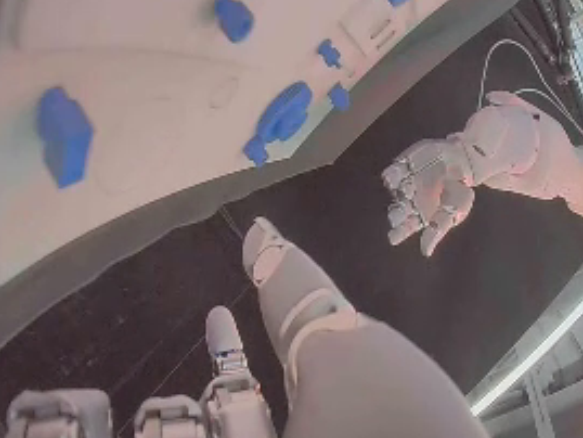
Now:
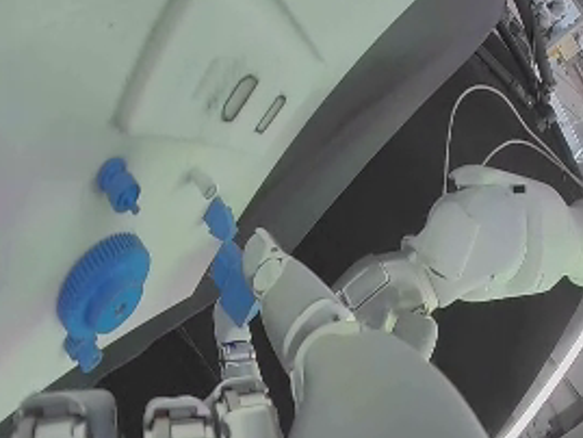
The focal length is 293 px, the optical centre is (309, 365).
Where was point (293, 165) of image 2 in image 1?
[371, 77]
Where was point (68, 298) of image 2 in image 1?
[269, 109]
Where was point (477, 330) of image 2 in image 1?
[491, 257]
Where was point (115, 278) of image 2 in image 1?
[297, 107]
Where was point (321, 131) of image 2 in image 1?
[393, 56]
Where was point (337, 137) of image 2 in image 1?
[399, 63]
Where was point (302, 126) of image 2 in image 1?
[386, 51]
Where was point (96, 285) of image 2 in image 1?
[288, 107]
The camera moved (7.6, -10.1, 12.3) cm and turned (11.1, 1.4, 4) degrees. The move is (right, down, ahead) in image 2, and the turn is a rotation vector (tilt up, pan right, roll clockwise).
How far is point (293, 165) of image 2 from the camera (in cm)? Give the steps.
Same point in image 1: (371, 77)
Lens distortion: too large to triangulate
Depth ≈ 28.1 cm
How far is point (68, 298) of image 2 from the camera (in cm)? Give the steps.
Same point in image 1: (269, 109)
Lens distortion: too large to triangulate
Depth ≈ 12.2 cm
